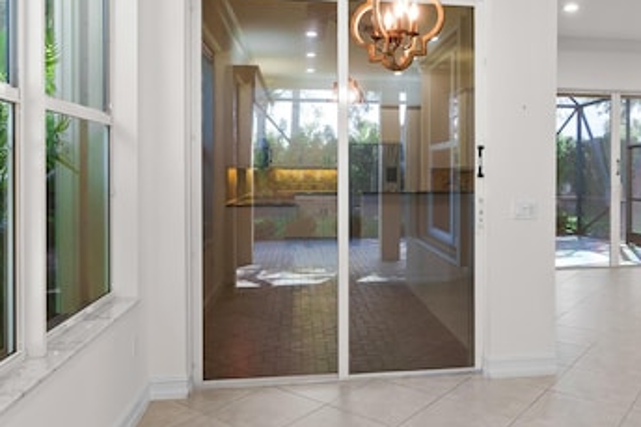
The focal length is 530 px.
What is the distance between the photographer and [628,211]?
22.2 feet

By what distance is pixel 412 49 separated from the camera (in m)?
2.48

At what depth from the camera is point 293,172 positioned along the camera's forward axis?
3.23 m

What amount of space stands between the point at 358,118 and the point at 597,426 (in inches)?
82.9

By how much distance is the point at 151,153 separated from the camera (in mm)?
3106

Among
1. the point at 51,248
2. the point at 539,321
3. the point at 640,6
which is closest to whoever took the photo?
the point at 51,248

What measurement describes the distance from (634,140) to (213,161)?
19.5 ft

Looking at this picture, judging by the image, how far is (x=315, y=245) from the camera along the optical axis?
129 inches

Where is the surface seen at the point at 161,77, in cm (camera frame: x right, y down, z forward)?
(-87, -77, 309)

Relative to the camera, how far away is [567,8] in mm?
5255

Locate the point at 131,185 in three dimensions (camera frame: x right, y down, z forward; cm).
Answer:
(-96, -16, 295)

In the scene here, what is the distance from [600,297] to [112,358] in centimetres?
455

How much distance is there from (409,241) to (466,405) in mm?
998

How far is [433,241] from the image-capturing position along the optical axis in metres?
3.34

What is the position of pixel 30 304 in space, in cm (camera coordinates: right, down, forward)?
(-99, 31, 207)

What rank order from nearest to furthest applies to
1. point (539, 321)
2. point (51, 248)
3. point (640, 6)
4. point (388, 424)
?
point (51, 248) → point (388, 424) → point (539, 321) → point (640, 6)

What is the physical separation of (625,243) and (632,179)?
2.88 ft

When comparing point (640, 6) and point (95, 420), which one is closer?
point (95, 420)

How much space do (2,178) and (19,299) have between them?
424 millimetres

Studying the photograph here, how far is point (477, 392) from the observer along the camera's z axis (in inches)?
120

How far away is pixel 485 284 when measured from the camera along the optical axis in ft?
10.7

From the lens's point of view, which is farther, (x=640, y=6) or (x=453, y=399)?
(x=640, y=6)
